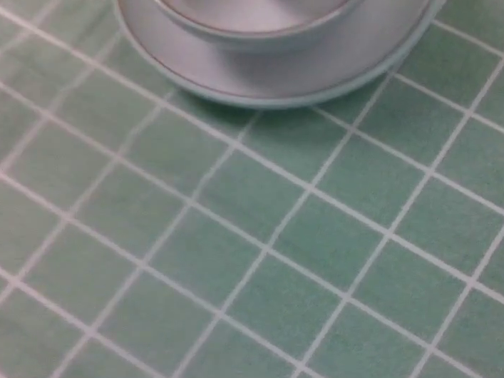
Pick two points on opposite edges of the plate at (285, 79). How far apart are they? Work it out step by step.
Actual span ≈ 13.8 cm
Edge pixels: (142, 54), (405, 54)
Span in the image = 405 − 142 = 263 px
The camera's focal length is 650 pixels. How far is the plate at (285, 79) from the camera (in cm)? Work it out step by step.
Depth = focal length × actual span / span in the image = 650 × 13.8 / 263 = 34.1 cm
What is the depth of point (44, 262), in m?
0.33
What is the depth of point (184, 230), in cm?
33.1
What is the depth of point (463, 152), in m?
0.34
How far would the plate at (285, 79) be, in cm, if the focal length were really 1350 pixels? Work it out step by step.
Depth = focal length × actual span / span in the image = 1350 × 13.8 / 263 = 70.8 cm
